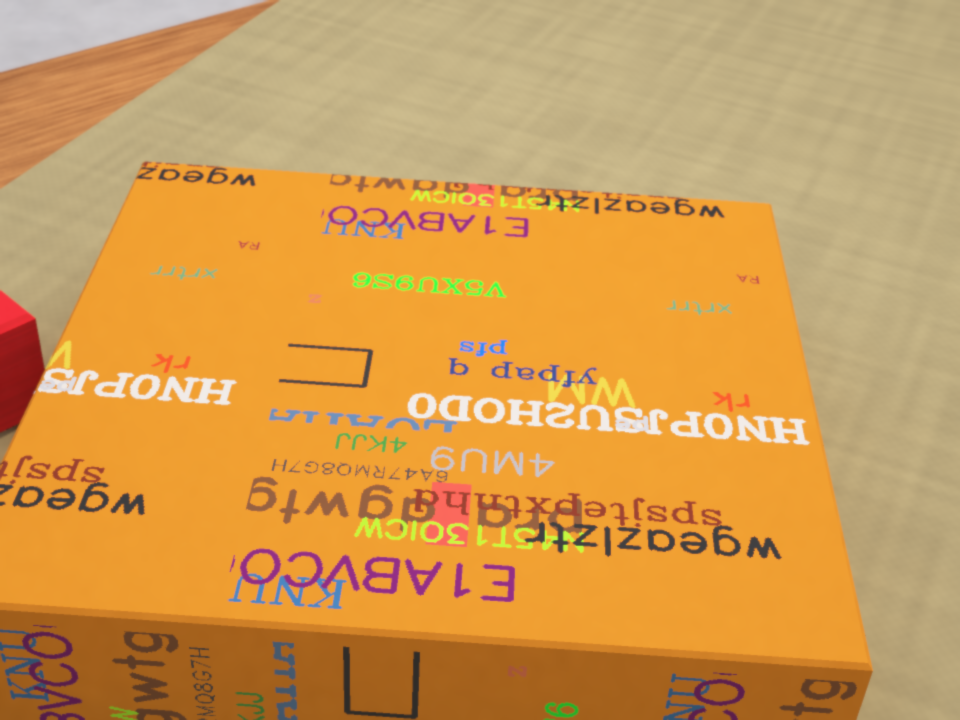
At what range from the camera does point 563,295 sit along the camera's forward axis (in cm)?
28.9

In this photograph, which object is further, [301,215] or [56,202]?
[56,202]

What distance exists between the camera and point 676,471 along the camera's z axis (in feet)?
0.815

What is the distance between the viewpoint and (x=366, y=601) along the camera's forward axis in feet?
0.725

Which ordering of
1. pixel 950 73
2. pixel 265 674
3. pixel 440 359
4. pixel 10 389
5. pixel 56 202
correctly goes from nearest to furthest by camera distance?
pixel 265 674 < pixel 440 359 < pixel 10 389 < pixel 56 202 < pixel 950 73

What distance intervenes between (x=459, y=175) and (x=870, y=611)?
0.573 ft

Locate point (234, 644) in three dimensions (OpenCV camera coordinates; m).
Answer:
(-0.038, 0.044, 0.219)

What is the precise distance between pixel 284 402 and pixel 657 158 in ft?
0.588

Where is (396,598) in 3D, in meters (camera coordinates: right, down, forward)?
(-0.013, 0.038, 0.222)

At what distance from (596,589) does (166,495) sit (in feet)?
0.242

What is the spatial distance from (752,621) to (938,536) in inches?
3.19

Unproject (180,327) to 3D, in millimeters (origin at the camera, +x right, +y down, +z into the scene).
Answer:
(-58, -6, 274)

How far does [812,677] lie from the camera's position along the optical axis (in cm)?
21.8

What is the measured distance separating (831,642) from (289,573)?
8.6 centimetres

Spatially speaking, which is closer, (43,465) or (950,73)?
(43,465)

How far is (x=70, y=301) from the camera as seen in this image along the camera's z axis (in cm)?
33.4

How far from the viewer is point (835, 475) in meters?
0.298

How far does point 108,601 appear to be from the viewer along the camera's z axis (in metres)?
0.218

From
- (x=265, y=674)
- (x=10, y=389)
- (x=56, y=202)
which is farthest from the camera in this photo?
(x=56, y=202)

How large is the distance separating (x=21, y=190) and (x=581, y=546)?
20.9 centimetres

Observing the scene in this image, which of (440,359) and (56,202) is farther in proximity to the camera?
(56,202)

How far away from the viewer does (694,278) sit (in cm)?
29.6

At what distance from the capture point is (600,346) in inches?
10.87
